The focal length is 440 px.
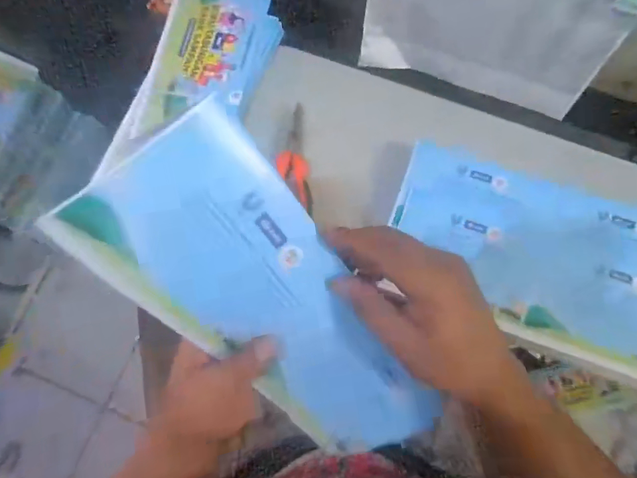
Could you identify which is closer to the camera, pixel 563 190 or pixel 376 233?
pixel 376 233

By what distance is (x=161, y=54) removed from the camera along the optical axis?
528mm

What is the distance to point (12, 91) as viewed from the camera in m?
0.92

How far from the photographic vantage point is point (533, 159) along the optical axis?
0.49 m

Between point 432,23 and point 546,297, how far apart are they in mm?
361

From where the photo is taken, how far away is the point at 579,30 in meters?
0.51

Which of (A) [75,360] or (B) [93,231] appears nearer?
(B) [93,231]

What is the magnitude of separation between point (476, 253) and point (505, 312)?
6.8cm

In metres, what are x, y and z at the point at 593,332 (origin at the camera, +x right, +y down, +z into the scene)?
(0.287, 0.097, 0.461)

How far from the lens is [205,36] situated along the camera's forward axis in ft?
1.75

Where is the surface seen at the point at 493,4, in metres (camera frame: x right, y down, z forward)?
(0.209, -0.280, 0.529)

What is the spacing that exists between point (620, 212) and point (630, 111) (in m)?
0.26

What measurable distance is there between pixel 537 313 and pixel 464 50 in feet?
1.14

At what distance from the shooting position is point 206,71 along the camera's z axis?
0.52m

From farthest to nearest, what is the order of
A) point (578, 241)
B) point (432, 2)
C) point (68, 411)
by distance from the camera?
point (68, 411) > point (432, 2) > point (578, 241)

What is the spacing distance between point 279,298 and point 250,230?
51 mm

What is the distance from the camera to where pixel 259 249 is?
0.831 ft

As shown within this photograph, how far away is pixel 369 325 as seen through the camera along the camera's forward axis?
0.901 feet

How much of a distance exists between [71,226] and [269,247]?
0.10m

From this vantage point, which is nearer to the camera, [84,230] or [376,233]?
[84,230]

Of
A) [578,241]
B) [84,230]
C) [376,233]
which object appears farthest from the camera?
[578,241]

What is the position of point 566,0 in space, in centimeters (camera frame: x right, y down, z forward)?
(27.9, -26.7, 49.5)

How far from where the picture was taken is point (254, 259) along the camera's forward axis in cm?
25.4
